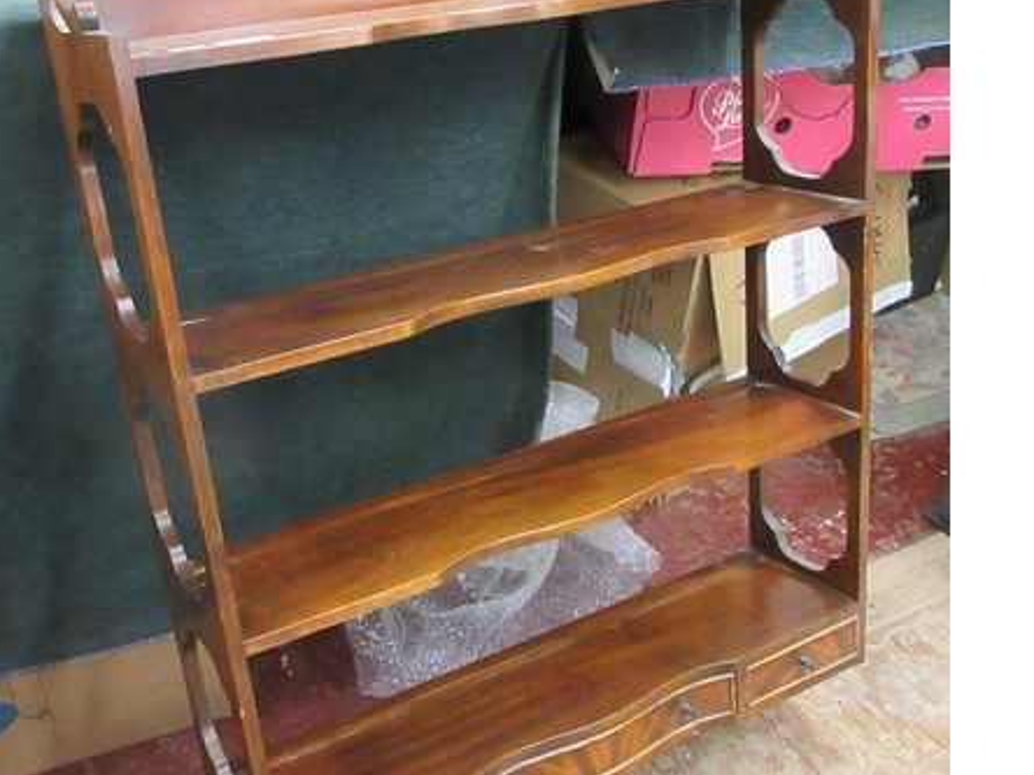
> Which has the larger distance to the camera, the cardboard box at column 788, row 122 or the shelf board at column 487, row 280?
The more distant is the cardboard box.
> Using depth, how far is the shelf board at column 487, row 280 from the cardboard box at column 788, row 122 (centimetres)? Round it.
~66 cm
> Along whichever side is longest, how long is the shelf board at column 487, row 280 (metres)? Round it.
It's 0.63 m long.
